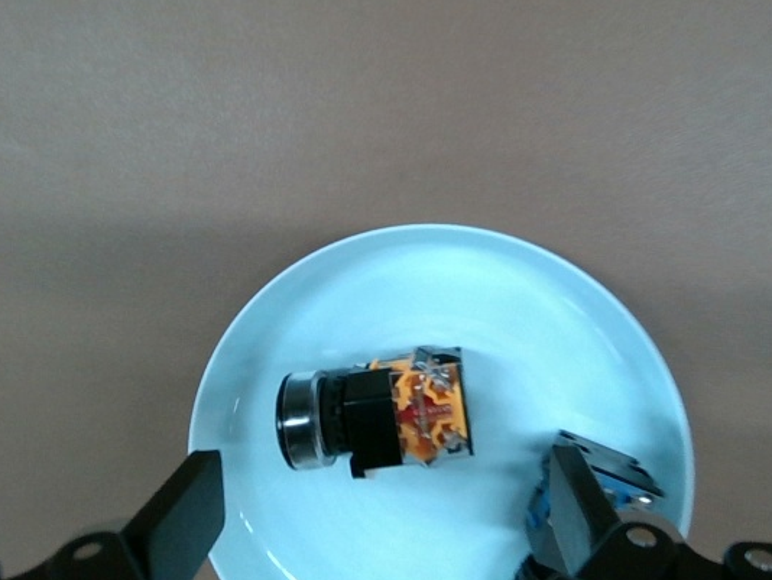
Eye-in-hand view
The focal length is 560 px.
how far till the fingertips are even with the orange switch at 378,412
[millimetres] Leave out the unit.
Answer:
26
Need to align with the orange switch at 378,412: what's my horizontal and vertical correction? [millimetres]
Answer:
left by 6 / up by 4
